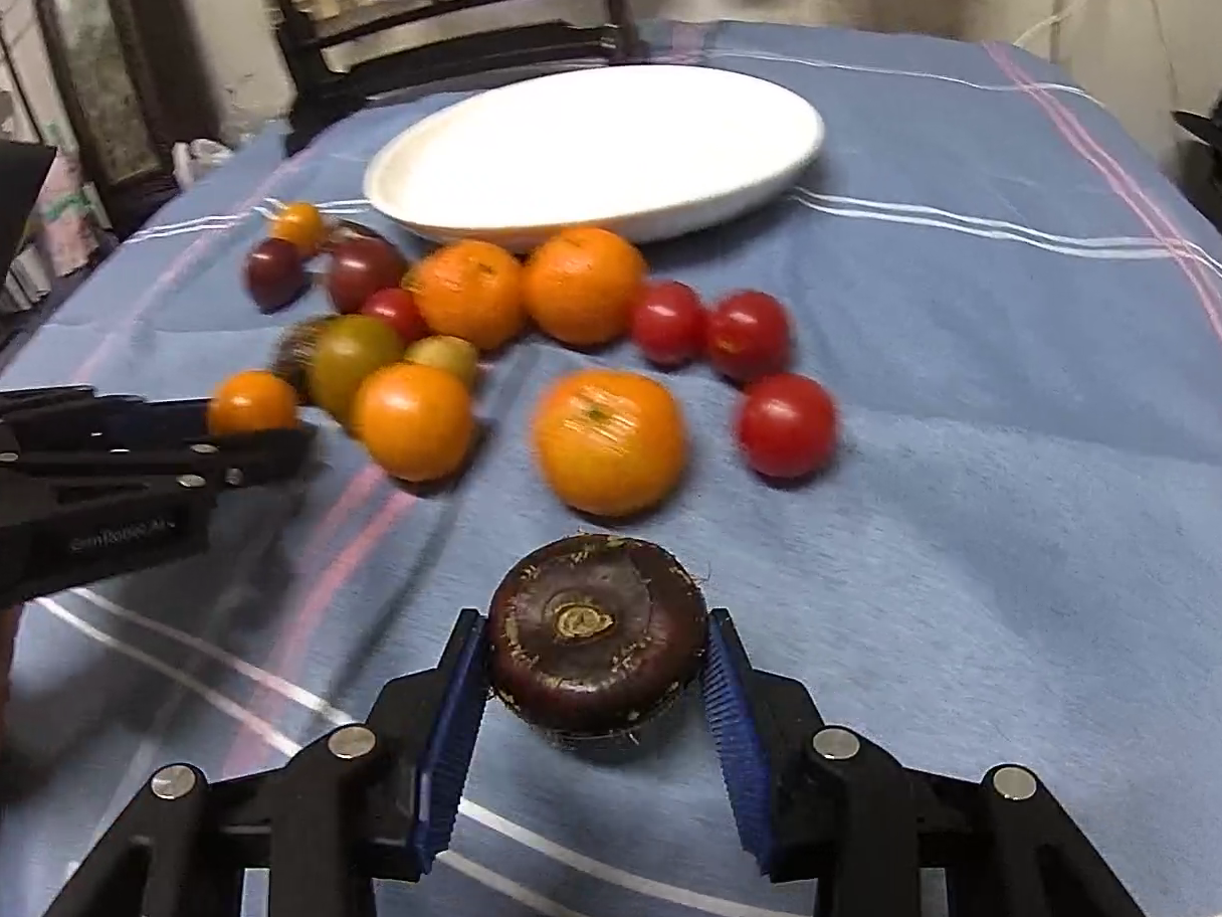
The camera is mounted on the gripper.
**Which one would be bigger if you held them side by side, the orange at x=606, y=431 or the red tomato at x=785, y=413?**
orange

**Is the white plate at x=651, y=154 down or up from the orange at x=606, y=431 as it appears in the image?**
up

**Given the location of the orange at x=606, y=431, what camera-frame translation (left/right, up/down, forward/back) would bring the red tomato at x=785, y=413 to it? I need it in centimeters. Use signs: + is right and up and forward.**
(-4.9, -0.5, 0.0)

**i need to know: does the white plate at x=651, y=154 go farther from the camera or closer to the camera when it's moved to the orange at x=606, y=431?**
closer

